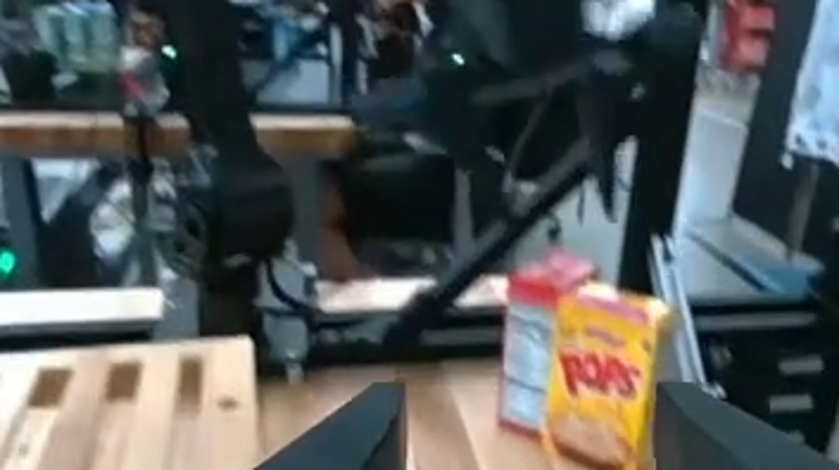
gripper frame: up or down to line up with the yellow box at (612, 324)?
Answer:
Shift down.
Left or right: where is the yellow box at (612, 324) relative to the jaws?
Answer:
Right, no doubt.
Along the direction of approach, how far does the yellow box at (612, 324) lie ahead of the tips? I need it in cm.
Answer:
It's 37.3 centimetres.
